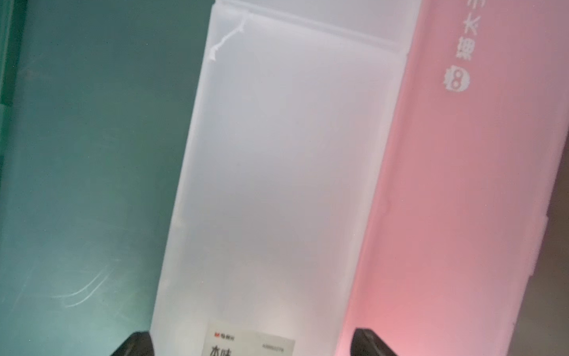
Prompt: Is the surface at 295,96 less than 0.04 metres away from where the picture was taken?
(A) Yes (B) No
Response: B

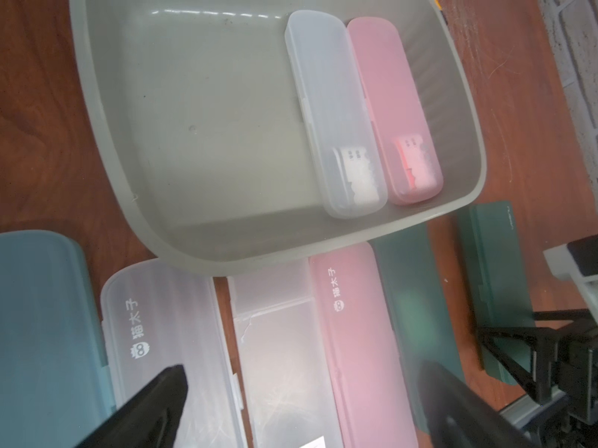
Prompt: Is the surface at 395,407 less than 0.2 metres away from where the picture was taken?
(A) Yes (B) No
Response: B

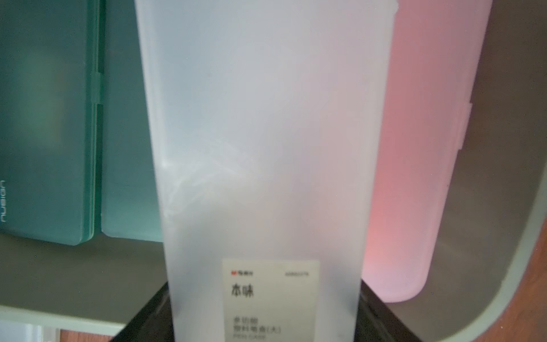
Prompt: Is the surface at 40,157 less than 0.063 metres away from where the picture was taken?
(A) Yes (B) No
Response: B

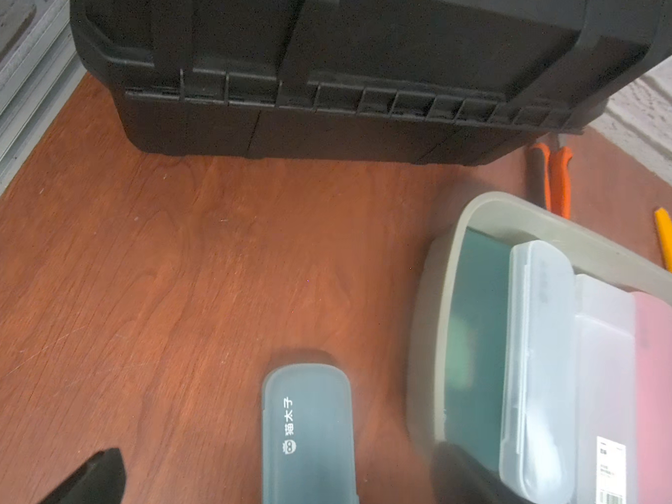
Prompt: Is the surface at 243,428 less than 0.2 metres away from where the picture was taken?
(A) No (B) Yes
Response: A

